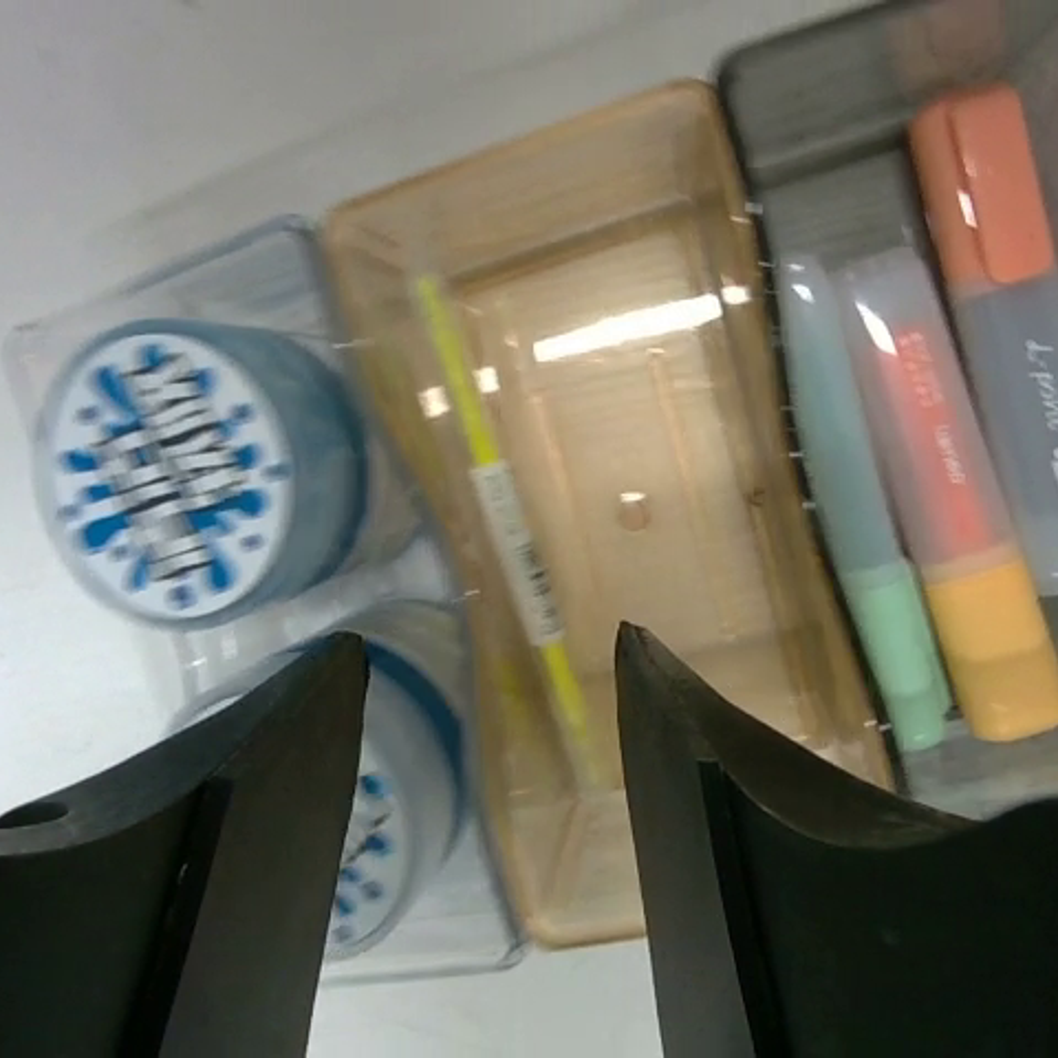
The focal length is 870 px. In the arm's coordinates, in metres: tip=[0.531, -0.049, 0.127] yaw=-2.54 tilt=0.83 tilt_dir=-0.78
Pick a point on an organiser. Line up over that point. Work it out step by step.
Organiser: at (552, 298)
Going straight down, the gripper lands at: (558, 591)
Gap right in the image ≈ -0.003 m
Gap up in the image ≈ 0.076 m
Image right, in the arm's axes = (cos(yaw), sin(yaw)) = (cos(-2.54), sin(-2.54)) = (-0.824, -0.566)
Image up, in the arm's axes = (-sin(yaw), cos(yaw)) = (0.566, -0.824)
Move = gap right × image right + gap up × image up = -0.003 × (-0.824, -0.566) + 0.076 × (0.566, -0.824) = (0.045, -0.061) m
Target = tip + move = (0.531, -0.049) + (0.045, -0.061) = (0.576, -0.110) m
Length of the move = √(0.045² + (-0.061)²) = 0.076 m
Lined up before moving (within 0.02 m)? 0.076 ≥ 0.02, so no
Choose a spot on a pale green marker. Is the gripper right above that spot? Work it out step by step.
Pale green marker: at (876, 574)
Going straight down, the gripper lands at: (558, 591)
Gap right in the image ≈ 0.075 m
Gap up in the image ≈ 0.007 m
Image right, in the arm's axes = (cos(yaw), sin(yaw)) = (cos(-2.54), sin(-2.54)) = (-0.824, -0.566)
Image up, in the arm's axes = (-sin(yaw), cos(yaw)) = (0.566, -0.824)
Move = gap right × image right + gap up × image up = 0.075 × (-0.824, -0.566) + 0.007 × (0.566, -0.824) = (-0.058, -0.048) m
Target = tip + move = (0.531, -0.049) + (-0.058, -0.048) = (0.473, -0.097) m
Length of the move = √((-0.058)² + (-0.048)²) = 0.075 m
Lined up (within 0.02 m)? 0.075 ≥ 0.02, so no
